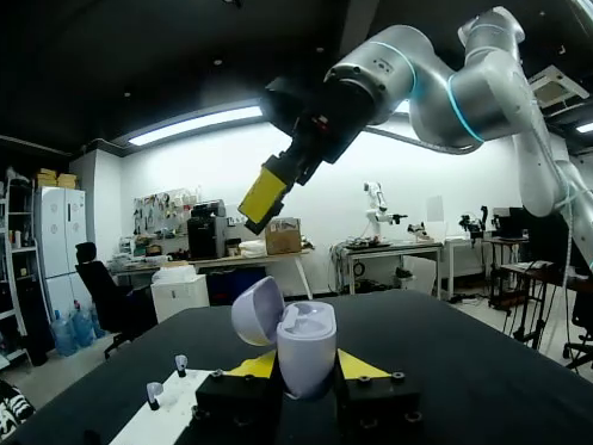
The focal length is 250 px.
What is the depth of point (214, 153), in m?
3.033
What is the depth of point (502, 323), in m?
1.815
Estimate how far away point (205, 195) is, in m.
3.046
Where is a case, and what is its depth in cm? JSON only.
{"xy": [304, 347], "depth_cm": 9.5}
